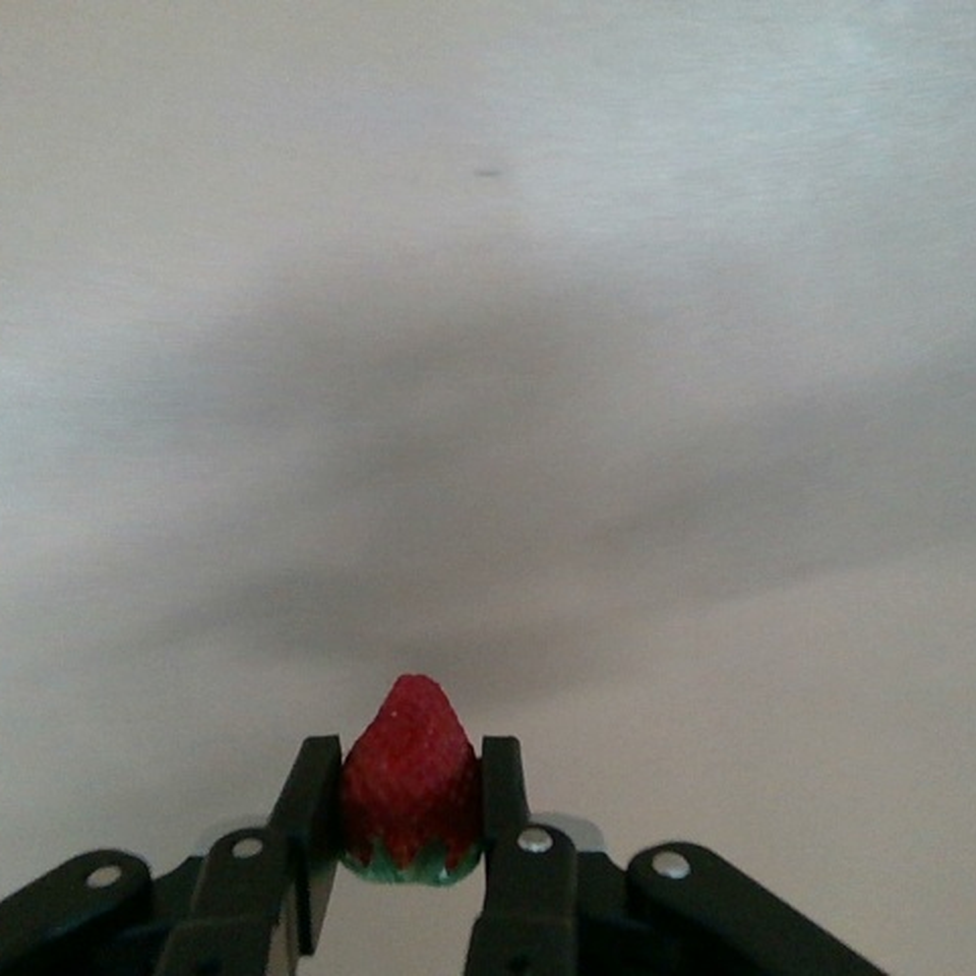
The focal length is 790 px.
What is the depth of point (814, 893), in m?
0.262
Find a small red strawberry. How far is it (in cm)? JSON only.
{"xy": [409, 777], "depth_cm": 14.0}
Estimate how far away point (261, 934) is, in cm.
9.0
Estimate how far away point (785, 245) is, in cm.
19.9
